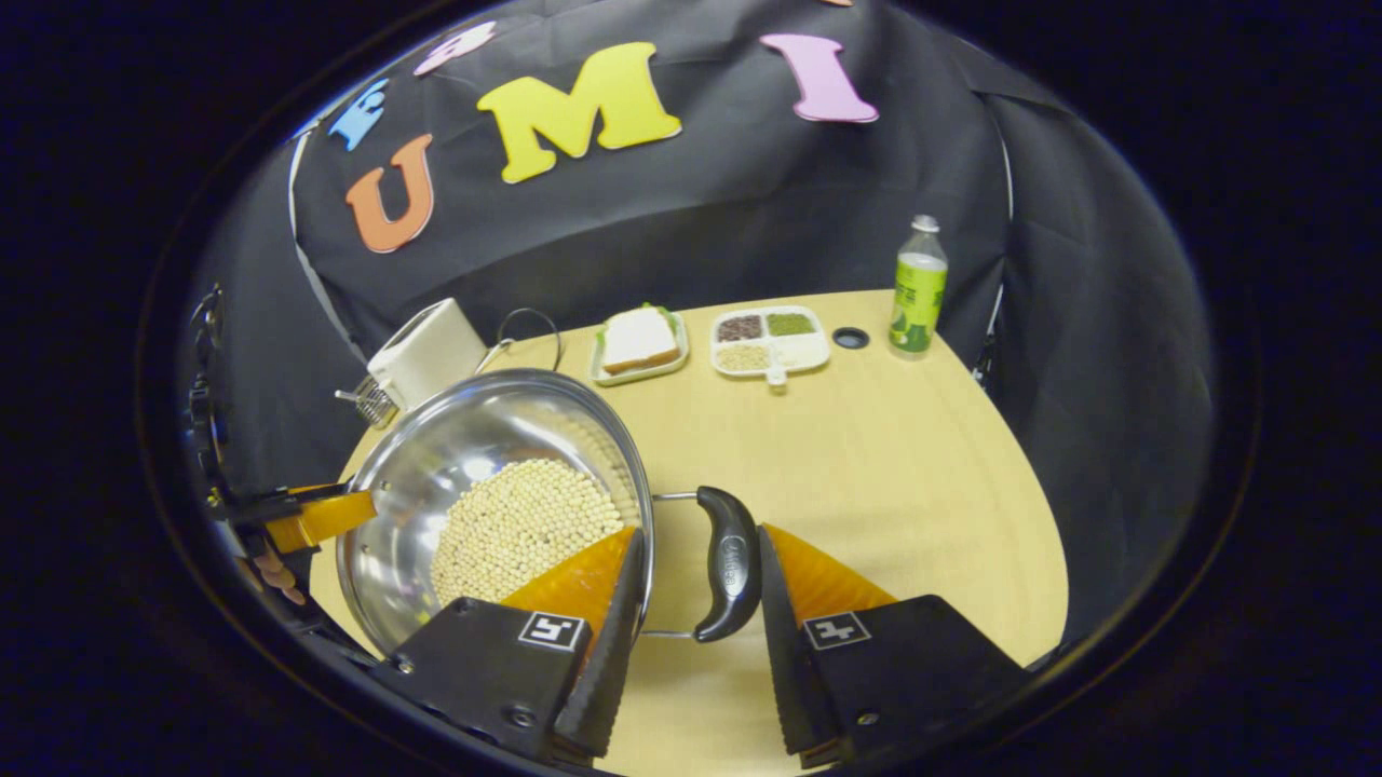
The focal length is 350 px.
- I'm about to grab the sandwich. How wide is it?
- 11.3 cm
- Which of the small divided dish at pixel (x=770, y=343) and the green bottle is the camera farther from?
- the small divided dish
- Can you estimate how far the sandwich at pixel (x=640, y=346) is from the green bottle at pixel (x=923, y=266)?
- 40.2 cm
